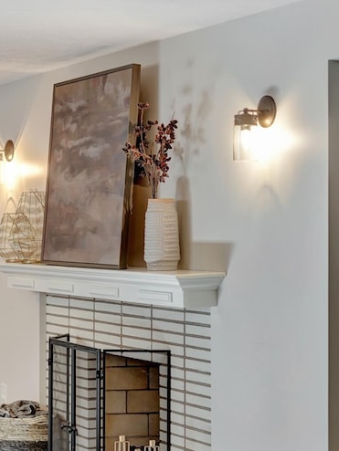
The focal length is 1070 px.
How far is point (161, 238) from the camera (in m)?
4.926
